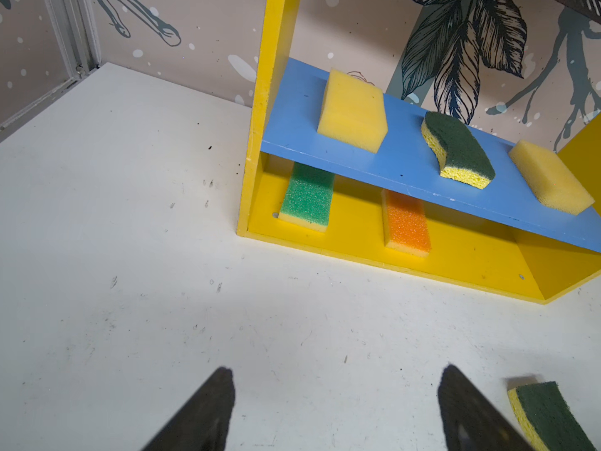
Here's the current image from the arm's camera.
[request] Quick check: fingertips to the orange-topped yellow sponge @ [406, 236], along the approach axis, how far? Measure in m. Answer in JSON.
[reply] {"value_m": 0.300}
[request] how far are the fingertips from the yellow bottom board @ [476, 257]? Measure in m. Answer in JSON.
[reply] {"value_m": 0.448}
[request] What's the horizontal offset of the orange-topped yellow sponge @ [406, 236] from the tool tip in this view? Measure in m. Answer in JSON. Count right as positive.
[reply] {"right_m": 0.112}
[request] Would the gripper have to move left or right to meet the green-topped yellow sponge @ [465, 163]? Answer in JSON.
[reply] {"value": "right"}
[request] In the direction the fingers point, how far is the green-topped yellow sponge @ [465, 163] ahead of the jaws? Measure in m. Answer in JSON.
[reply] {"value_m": 0.250}
